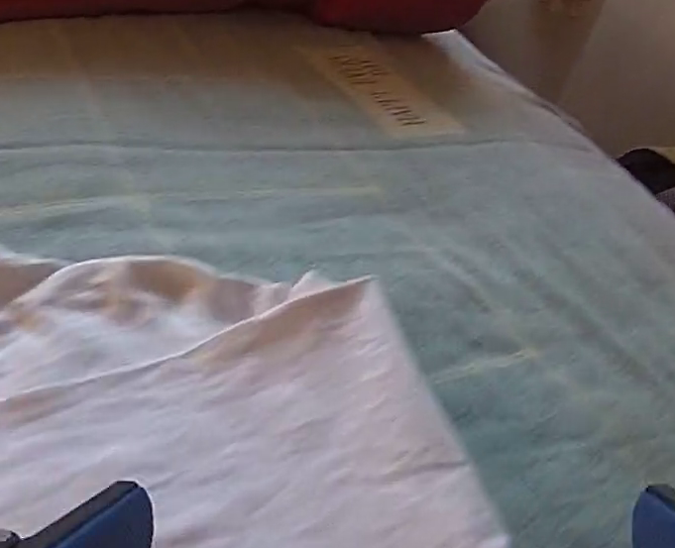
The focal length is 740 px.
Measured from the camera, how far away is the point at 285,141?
0.471m

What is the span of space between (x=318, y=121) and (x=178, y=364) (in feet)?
0.891

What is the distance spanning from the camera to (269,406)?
0.906ft

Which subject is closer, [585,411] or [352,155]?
[585,411]

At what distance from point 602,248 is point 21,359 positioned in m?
0.379

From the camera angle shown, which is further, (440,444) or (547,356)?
(547,356)

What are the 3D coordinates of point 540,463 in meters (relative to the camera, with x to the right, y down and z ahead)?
(0.088, 0.082, 0.306)

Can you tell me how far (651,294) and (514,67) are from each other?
5.700 ft

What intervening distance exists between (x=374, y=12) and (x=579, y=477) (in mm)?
498

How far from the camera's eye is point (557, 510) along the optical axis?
286mm

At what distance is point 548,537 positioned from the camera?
0.273 metres

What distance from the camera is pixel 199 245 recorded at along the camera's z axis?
0.357 metres

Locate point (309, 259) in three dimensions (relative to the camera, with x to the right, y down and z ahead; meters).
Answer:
(-0.014, -0.008, 0.375)

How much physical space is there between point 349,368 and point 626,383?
0.549ft

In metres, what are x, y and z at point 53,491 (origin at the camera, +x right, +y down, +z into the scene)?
(-0.095, 0.070, 0.224)

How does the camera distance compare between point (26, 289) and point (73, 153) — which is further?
point (73, 153)

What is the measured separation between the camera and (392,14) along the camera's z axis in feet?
2.220

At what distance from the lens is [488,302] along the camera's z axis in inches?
15.60

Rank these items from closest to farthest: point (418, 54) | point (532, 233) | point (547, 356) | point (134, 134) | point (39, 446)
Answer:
point (39, 446)
point (547, 356)
point (134, 134)
point (532, 233)
point (418, 54)

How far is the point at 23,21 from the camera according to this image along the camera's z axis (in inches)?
19.98

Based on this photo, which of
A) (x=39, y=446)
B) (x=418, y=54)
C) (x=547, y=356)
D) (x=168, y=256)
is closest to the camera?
(x=39, y=446)

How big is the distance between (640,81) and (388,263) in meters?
1.470

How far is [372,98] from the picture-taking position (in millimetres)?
570
